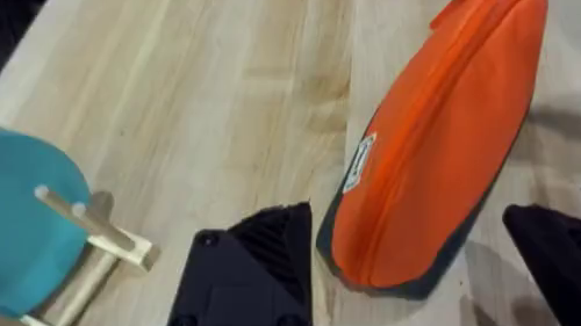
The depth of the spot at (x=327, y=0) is 40 cm.
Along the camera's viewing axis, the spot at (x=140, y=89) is 37 cm out.
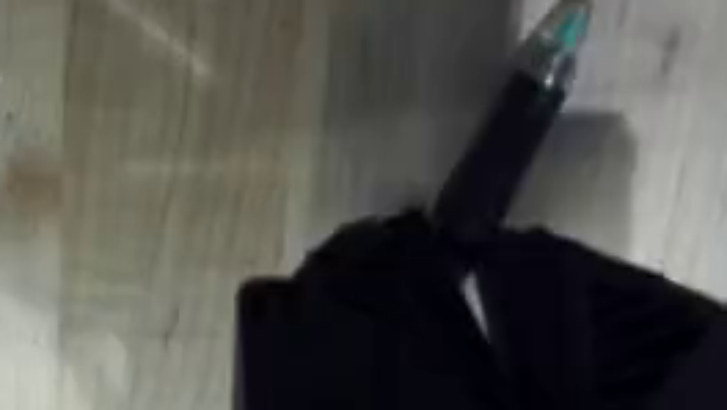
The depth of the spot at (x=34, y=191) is 19 cm.
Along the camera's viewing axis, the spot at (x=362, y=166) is 21 cm out.
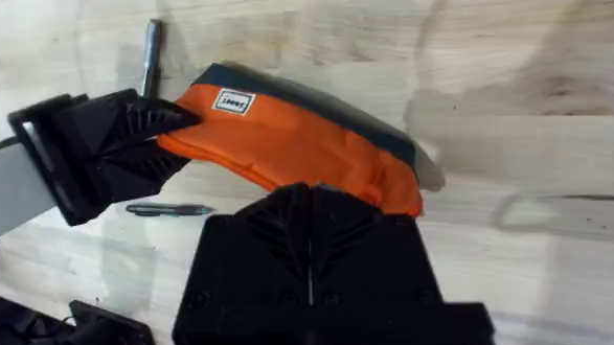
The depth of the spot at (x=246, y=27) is 34 cm.
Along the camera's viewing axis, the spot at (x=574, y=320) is 30 cm out.
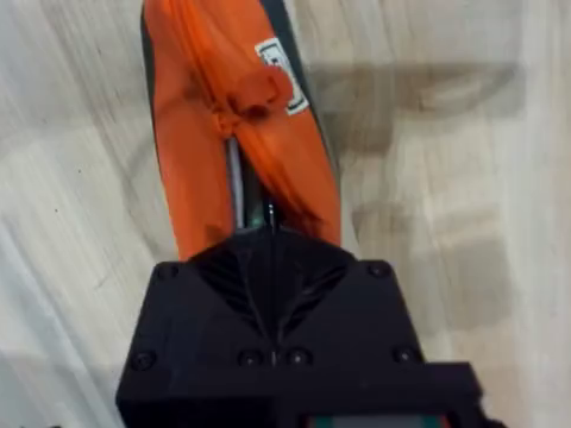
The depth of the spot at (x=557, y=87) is 25 cm.
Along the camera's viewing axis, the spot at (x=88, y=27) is 24 cm out.
